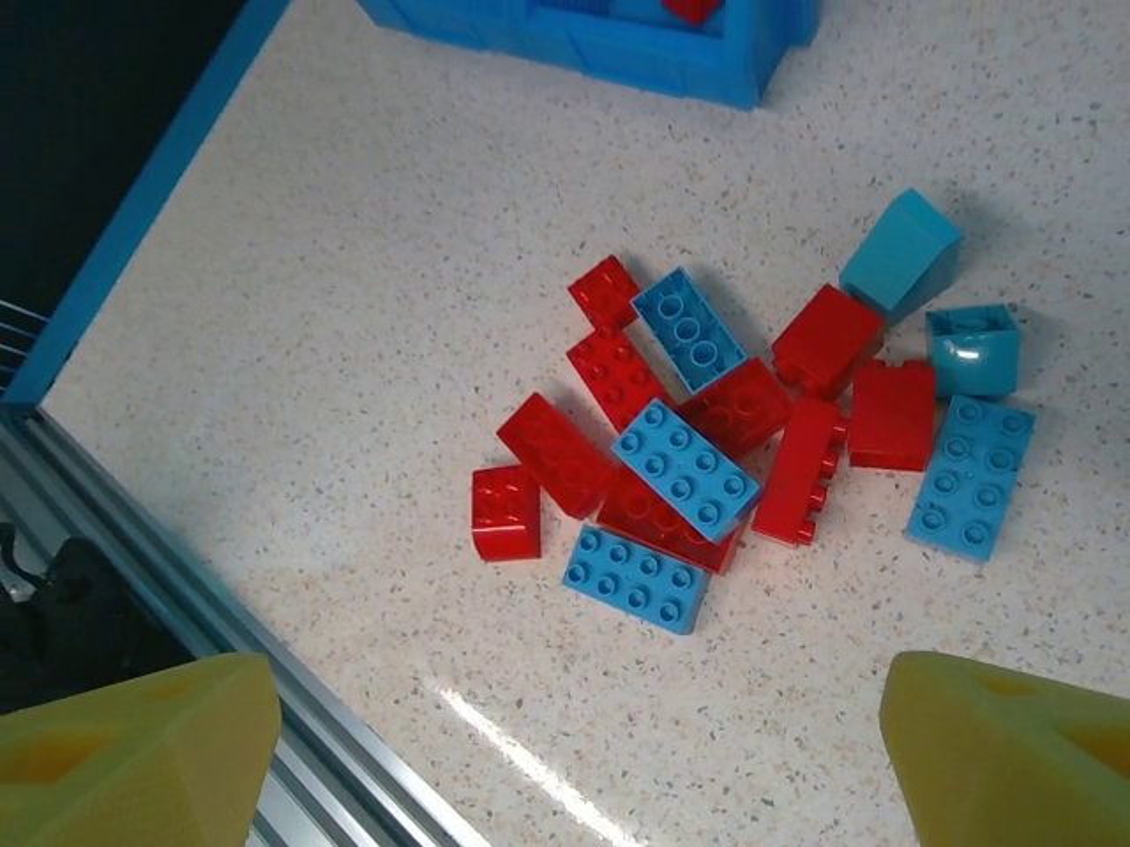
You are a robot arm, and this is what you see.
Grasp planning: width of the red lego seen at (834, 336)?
Best guess: 46 mm.

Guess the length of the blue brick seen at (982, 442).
Best guess, 63 mm.

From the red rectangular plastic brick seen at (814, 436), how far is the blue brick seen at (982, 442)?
Looks like 66 mm.

